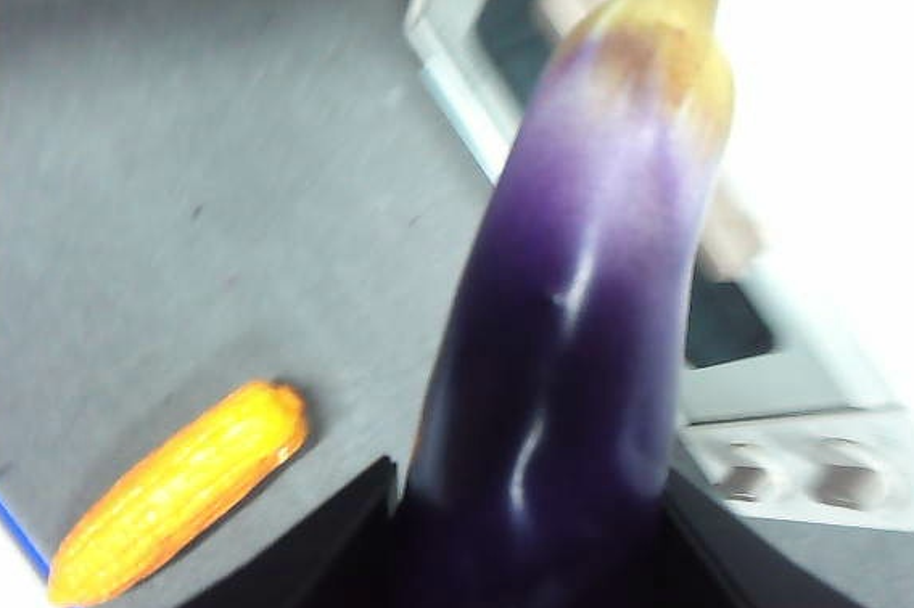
**Question:** Determine whether the corn cob at x=177, y=491 is narrower than 8 cm.
**Answer:** Yes

**Question:** Depth estimate for the eggplant at x=578, y=322, please.
**Answer:** 10.0 cm

